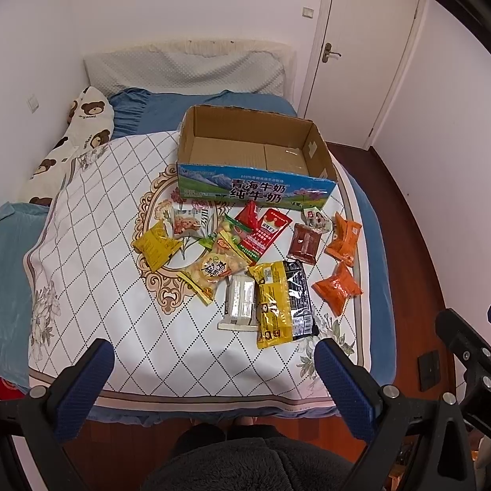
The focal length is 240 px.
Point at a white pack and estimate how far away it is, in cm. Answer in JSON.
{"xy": [240, 303], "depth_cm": 43.7}
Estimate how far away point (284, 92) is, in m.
1.496
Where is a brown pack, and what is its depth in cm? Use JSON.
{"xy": [307, 243], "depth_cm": 47.6}
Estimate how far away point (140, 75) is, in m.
1.225
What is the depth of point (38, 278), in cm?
46.0
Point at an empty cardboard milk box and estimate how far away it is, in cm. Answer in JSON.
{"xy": [253, 158], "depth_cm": 51.9}
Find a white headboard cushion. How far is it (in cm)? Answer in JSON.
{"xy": [184, 69], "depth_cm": 123.1}
